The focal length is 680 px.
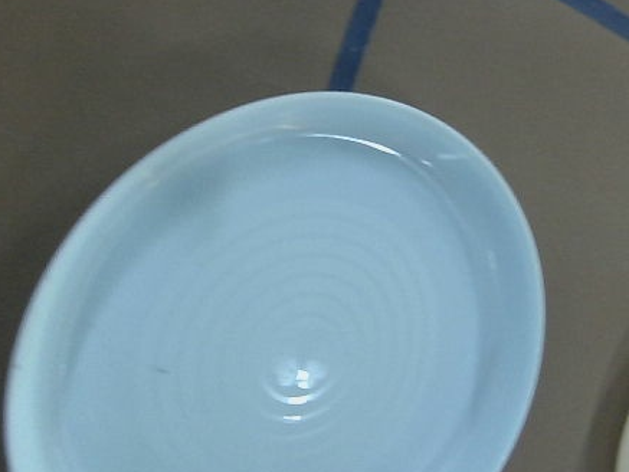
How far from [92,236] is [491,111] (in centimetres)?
16.0

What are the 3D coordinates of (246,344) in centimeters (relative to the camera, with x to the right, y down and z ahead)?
(-2.3, 3.7, 23.5)

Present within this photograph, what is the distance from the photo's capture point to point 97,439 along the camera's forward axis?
22.0 cm

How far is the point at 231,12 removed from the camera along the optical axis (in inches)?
8.86

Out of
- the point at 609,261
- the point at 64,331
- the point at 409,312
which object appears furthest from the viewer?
the point at 609,261

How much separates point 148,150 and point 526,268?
0.15 m

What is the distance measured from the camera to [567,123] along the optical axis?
288mm

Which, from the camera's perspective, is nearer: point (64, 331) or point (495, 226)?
point (64, 331)

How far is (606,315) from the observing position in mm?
310

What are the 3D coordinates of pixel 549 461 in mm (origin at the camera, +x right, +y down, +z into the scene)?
(107, 102, 306)

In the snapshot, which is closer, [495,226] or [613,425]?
[495,226]

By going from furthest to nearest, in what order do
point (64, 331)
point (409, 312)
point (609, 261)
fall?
1. point (609, 261)
2. point (409, 312)
3. point (64, 331)

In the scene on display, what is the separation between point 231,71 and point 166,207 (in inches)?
2.01

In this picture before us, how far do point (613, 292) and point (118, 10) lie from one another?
24.3cm

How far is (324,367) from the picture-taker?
0.25 metres

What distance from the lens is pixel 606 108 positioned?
29.6 cm

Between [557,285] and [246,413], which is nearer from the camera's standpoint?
[246,413]

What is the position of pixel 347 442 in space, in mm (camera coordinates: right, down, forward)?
(12, 77, 254)

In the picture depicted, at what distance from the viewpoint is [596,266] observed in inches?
12.00

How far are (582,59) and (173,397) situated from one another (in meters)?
0.22

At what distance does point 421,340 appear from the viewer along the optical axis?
0.26 meters

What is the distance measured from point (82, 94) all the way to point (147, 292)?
6.5cm

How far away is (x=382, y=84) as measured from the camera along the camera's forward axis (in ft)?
0.82
